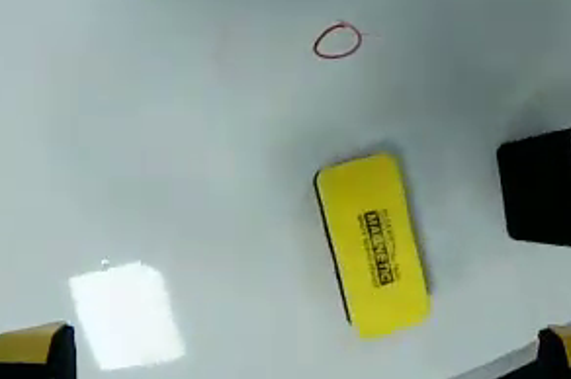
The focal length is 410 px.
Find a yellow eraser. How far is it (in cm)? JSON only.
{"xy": [368, 229], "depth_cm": 23.8}
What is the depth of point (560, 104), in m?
0.289
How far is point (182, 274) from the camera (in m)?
0.252
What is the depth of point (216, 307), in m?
0.252
